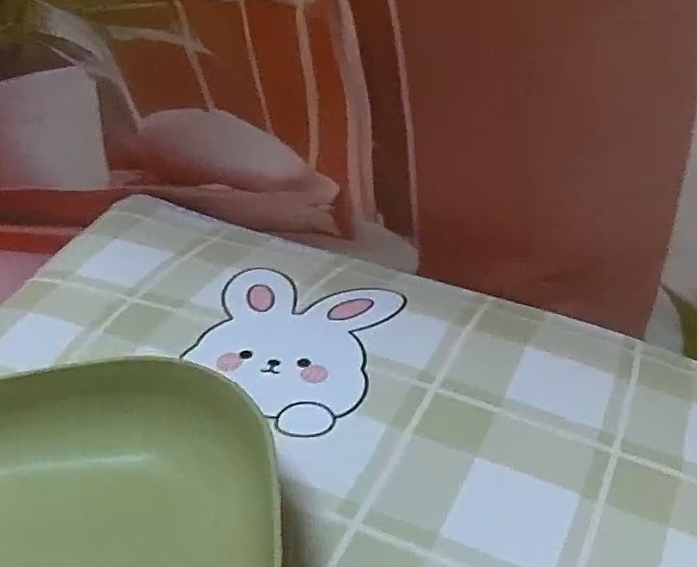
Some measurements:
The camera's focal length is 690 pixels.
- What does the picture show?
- A green dish sits on a green and white checked surface with a cartoon white rabbit on it, in front of a reddish-brown printed backdrop.
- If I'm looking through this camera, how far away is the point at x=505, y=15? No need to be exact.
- 9 in.
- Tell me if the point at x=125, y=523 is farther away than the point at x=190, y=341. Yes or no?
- No.
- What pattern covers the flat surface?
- Green and white checks
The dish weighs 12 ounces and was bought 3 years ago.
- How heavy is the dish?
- The dish weighs 12 ounces.
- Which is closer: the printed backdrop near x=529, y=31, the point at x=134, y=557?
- The point at x=134, y=557.
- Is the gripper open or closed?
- No gripper is visible
